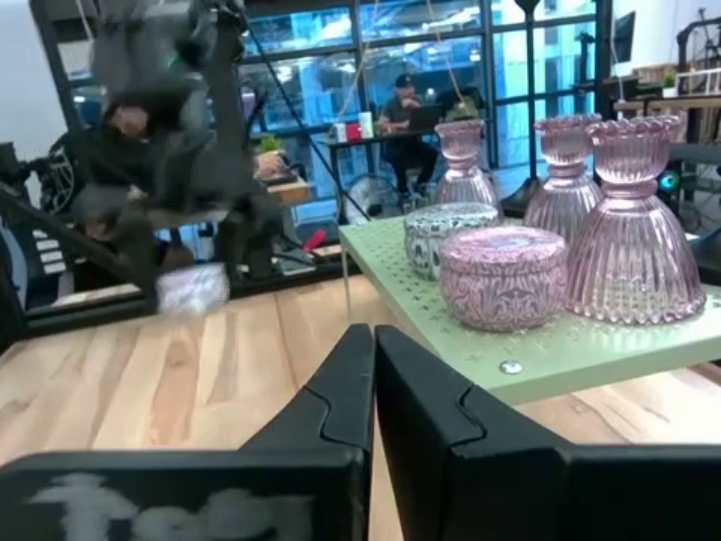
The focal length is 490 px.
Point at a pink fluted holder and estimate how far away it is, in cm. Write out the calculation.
Position in the image: (633, 271)
Opposite edges: (611, 121), (639, 324)
Span in pixels = sqrt((639 - 611)**2 + (324 - 121)**2) = 205 px
Physical span ~ 9.7 cm
Distance = focal length * physical span / span in pixels = 490 * 9.7 / 205 = 23.2 cm
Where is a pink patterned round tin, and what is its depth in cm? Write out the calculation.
Position in the image: (503, 262)
Opposite edges: (440, 279), (567, 279)
Span in pixels = 567 - 440 = 127 px
Physical span ~ 6.2 cm
Distance = focal length * physical span / span in pixels = 490 * 6.2 / 127 = 23.9 cm
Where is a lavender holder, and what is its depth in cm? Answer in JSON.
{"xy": [436, 220], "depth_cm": 31.0}
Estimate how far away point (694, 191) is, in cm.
316.8
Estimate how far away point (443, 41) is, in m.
4.437
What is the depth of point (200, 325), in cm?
65.6
